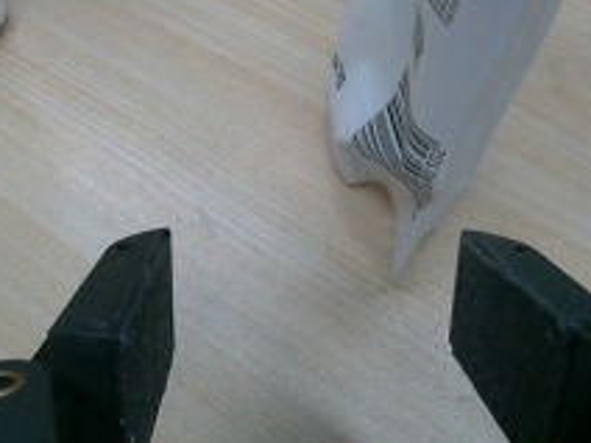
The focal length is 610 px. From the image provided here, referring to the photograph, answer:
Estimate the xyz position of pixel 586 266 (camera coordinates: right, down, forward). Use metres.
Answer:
(0.075, 0.012, 0.161)

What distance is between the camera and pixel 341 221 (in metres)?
0.16

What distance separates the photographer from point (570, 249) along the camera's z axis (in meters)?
0.16

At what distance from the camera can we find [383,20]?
14.7cm

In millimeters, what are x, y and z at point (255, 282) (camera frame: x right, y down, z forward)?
(-10, 15, 148)

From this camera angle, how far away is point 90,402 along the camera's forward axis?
0.07 m

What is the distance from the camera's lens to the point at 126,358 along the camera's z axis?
0.223 feet

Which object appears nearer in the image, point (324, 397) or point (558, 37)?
point (324, 397)

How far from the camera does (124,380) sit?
6.8cm

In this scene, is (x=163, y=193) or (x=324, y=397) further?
(x=163, y=193)

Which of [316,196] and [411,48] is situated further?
[316,196]

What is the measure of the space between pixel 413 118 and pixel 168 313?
0.208 ft

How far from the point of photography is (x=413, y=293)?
0.15 metres

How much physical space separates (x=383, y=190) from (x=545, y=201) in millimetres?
45

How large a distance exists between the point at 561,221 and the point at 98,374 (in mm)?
140

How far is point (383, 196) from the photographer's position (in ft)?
0.55

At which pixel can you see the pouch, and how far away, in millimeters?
[453, 57], 107 millimeters
